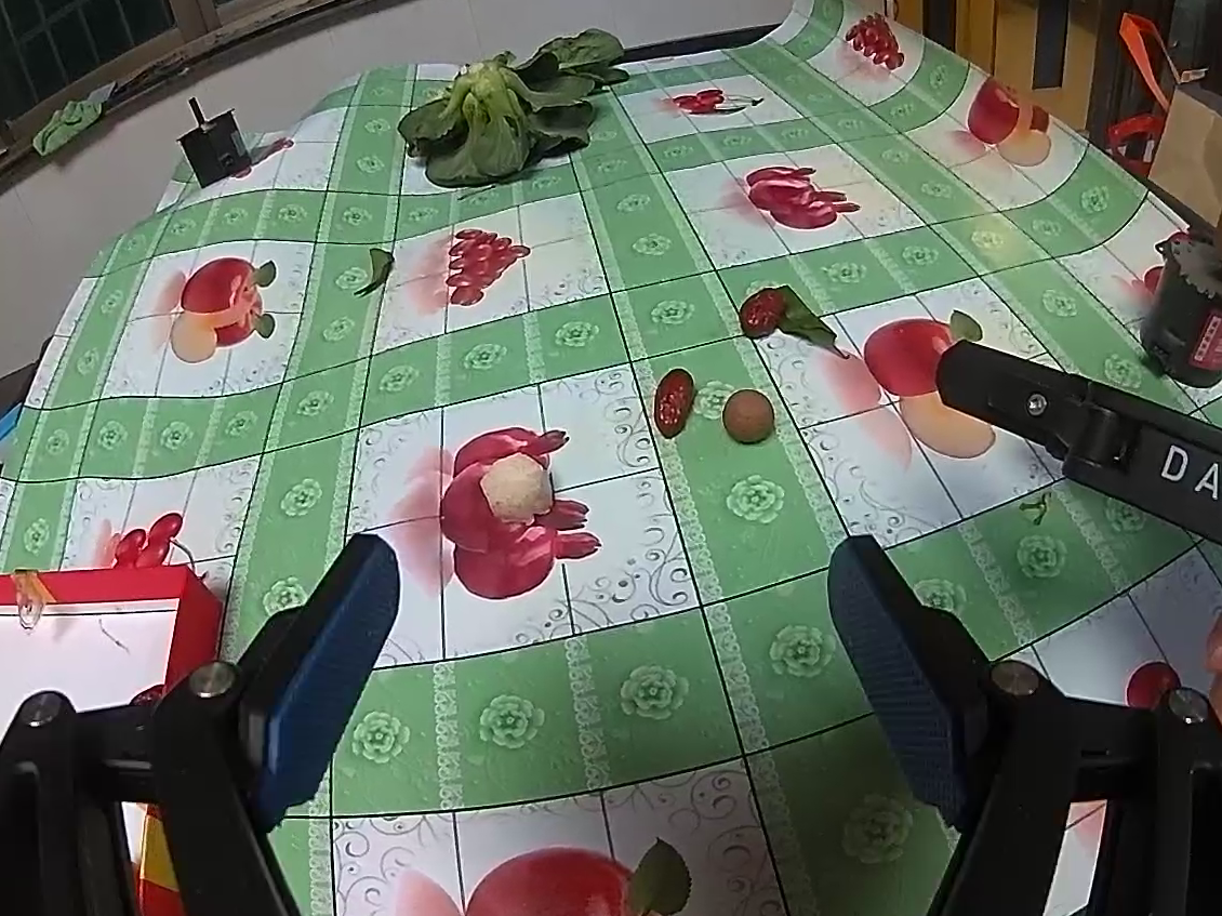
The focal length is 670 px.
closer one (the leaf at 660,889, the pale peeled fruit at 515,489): The leaf
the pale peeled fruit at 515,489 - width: 26 mm
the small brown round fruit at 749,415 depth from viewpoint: 265 mm
